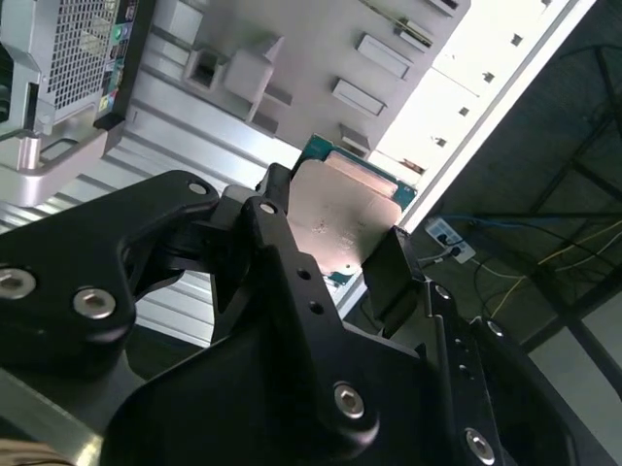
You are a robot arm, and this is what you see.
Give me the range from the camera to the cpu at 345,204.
~14.0 cm

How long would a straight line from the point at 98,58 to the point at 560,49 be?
~126.5 cm

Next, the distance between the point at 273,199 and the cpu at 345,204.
~3.2 cm

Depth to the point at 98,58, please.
~32.6 cm

